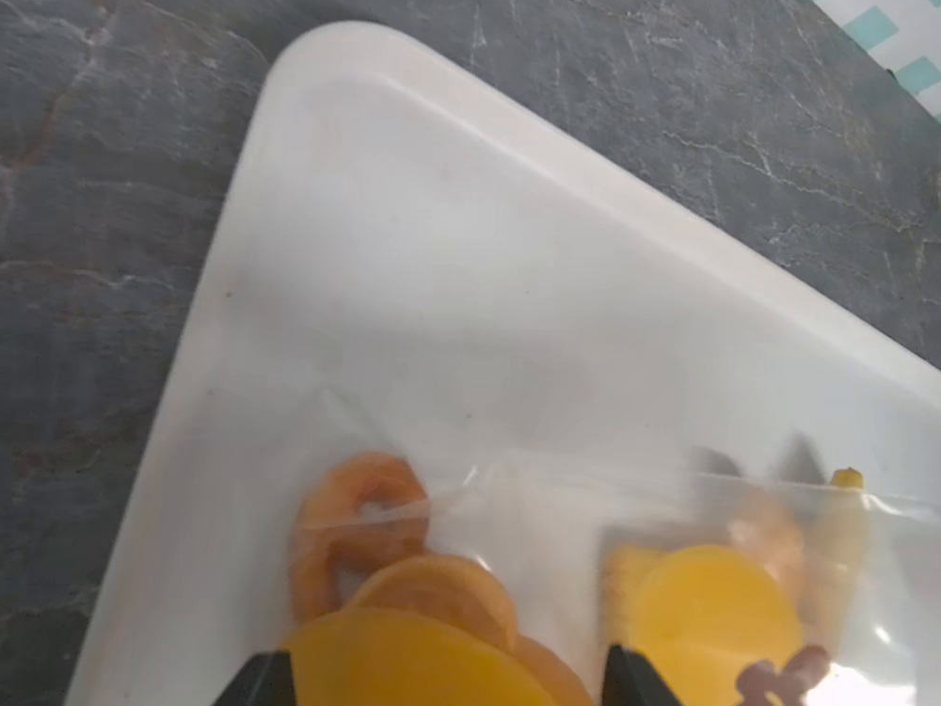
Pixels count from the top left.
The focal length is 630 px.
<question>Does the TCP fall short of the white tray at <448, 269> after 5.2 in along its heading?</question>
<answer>no</answer>
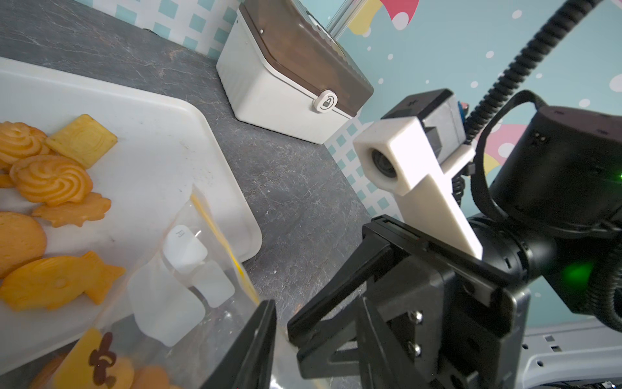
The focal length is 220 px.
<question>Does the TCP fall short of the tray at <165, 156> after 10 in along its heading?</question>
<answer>no</answer>
